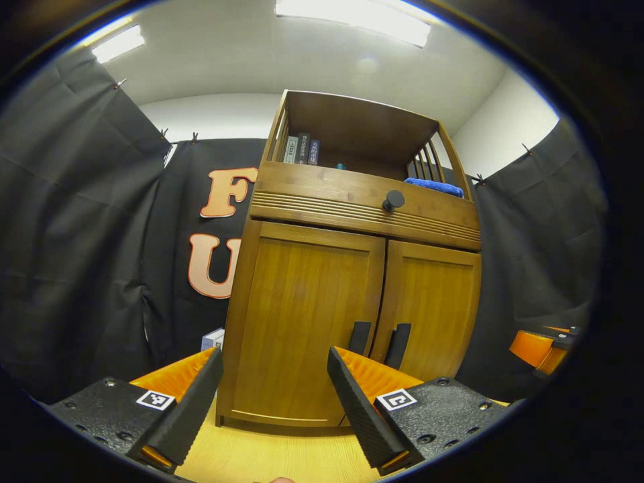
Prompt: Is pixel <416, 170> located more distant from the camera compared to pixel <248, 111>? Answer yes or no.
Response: No

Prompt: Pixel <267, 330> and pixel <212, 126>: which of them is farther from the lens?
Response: Pixel <212, 126>

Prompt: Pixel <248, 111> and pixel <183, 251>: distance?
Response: Approximately 1.738 meters

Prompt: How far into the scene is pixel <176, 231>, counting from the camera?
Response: Approximately 0.879 meters

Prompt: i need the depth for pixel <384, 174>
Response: Approximately 0.912 meters

